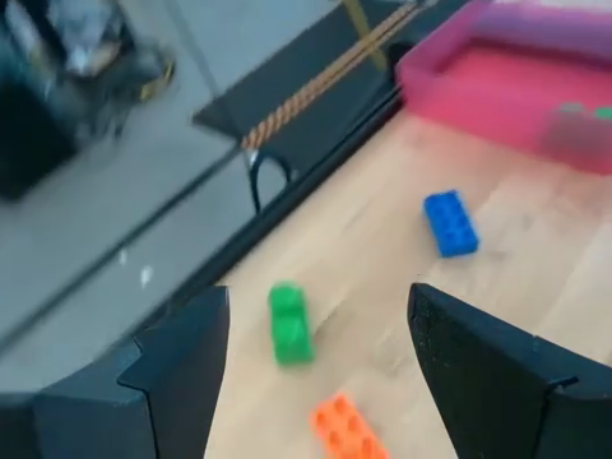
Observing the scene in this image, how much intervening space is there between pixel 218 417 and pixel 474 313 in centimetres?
29.5

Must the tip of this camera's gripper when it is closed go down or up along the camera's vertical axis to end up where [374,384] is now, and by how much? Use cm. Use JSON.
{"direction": "down", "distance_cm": 10.1}

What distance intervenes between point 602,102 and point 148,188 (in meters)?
1.765

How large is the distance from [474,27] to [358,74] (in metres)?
1.660

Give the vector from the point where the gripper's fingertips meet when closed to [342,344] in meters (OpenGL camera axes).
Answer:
(0.027, -0.077, -0.240)

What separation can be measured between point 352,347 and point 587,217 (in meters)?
0.248

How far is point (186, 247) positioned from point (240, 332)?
4.233 feet

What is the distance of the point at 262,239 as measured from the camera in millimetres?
437

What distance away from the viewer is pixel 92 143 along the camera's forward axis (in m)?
2.243

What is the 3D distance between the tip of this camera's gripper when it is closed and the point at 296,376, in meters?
0.250

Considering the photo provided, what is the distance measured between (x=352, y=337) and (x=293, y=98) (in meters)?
1.920

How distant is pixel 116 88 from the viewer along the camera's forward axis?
251.1cm

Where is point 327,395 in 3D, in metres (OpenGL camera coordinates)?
(0.016, -0.131, -0.325)

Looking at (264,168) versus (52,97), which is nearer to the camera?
(264,168)

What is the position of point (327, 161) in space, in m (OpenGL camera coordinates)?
(0.023, 0.078, -0.478)

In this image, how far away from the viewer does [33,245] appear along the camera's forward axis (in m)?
1.773

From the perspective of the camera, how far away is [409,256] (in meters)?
0.397

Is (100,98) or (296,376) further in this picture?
(100,98)

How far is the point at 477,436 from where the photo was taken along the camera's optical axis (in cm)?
7.7

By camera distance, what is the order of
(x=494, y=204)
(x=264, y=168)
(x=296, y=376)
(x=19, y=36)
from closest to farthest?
1. (x=296, y=376)
2. (x=494, y=204)
3. (x=264, y=168)
4. (x=19, y=36)

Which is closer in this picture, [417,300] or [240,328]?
[417,300]

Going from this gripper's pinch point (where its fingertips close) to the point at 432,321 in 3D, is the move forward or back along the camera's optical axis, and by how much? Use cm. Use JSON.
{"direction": "back", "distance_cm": 1.8}

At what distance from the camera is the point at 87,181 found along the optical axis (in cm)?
201.5

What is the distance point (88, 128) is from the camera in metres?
2.312

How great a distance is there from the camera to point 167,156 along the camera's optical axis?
2021mm

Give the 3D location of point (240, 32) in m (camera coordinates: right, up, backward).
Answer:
(-0.448, 1.332, -2.770)

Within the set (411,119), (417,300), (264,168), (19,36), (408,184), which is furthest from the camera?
(19,36)
